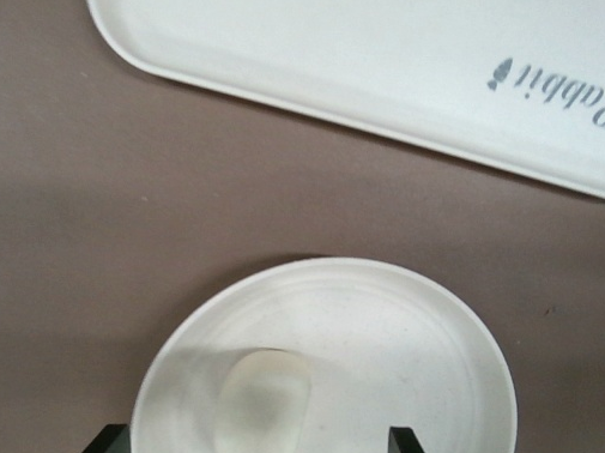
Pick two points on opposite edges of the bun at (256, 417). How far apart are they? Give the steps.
Physical size: about 4.6 cm
Edge pixels: (215, 406), (301, 429)
Apparent size = sqrt((301 - 215)^2 + (429 - 406)^2) = 89 px
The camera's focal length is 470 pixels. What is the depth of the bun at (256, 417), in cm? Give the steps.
Distance from the camera = focal length * physical size / apparent size = 470 * 4.6 / 89 = 24.3 cm
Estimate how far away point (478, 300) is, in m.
0.250
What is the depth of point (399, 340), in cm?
24.4
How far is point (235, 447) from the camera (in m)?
0.241
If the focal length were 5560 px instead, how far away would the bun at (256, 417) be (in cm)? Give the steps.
Distance from the camera = focal length * physical size / apparent size = 5560 * 4.6 / 89 = 287.4 cm
